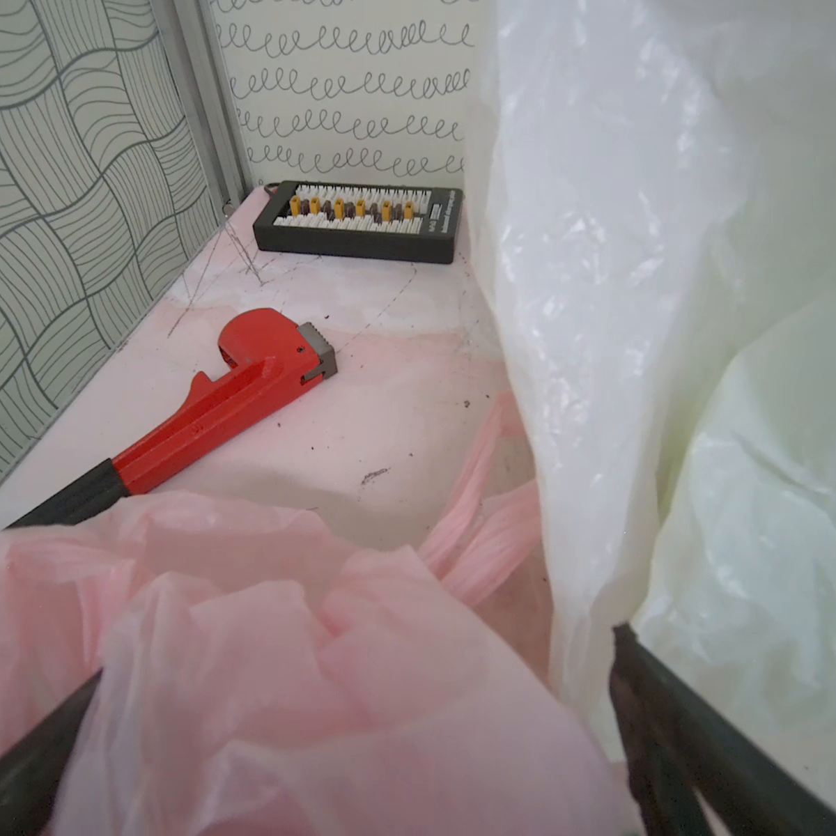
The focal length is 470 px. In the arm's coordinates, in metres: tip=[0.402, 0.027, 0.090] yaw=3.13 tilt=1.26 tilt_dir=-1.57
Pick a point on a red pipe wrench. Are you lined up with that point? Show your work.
Red pipe wrench: at (242, 391)
Where the gripper would land if lowered straight down: (394, 756)
Gap right in the image ≈ -0.071 m
Gap up in the image ≈ 0.138 m
Image right, in the arm's axes = (cos(yaw), sin(yaw)) = (cos(3.13), sin(3.13)) = (-1.000, 0.012)
Image up, in the arm's axes = (-sin(yaw), cos(yaw)) = (-0.012, -1.000)
Move = gap right × image right + gap up × image up = -0.071 × (-1.000, 0.012) + 0.138 × (-0.012, -1.000) = (0.069, -0.139) m
Target = tip + move = (0.402, 0.027) + (0.069, -0.139) = (0.471, -0.112) m
Length of the move = √(0.069² + (-0.139)²) = 0.155 m
Lined up (within 0.02 m)? 0.155 ≥ 0.02, so no
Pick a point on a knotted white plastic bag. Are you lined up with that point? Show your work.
Knotted white plastic bag: at (735, 363)
Where the gripper would land if lowered straight down: (394, 756)
Gap right in the image ≈ 0.078 m
Gap up in the image ≈ 0.044 m
Image right, in the arm's axes = (cos(yaw), sin(yaw)) = (cos(3.13), sin(3.13)) = (-1.000, 0.012)
Image up, in the arm's axes = (-sin(yaw), cos(yaw)) = (-0.012, -1.000)
Move = gap right × image right + gap up × image up = 0.078 × (-1.000, 0.012) + 0.044 × (-0.012, -1.000) = (-0.079, -0.043) m
Target = tip + move = (0.402, 0.027) + (-0.079, -0.043) = (0.323, -0.016) m
Length of the move = √((-0.079)² + (-0.043)²) = 0.090 m
Lined up (within 0.02 m)? 0.090 ≥ 0.02, so no
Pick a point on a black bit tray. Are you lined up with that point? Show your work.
Black bit tray: at (357, 217)
Where the gripper would land if lowered straight down: (394, 756)
Gap right in the image ≈ -0.016 m
Gap up in the image ≈ 0.290 m
Image right, in the arm's axes = (cos(yaw), sin(yaw)) = (cos(3.13), sin(3.13)) = (-1.000, 0.012)
Image up, in the arm's axes = (-sin(yaw), cos(yaw)) = (-0.012, -1.000)
Move = gap right × image right + gap up × image up = -0.016 × (-1.000, 0.012) + 0.290 × (-0.012, -1.000) = (0.013, -0.290) m
Target = tip + move = (0.402, 0.027) + (0.013, -0.290) = (0.415, -0.263) m
Length of the move = √(0.013² + (-0.290)²) = 0.290 m
Lined up (within 0.02 m)? 0.290 ≥ 0.02, so no
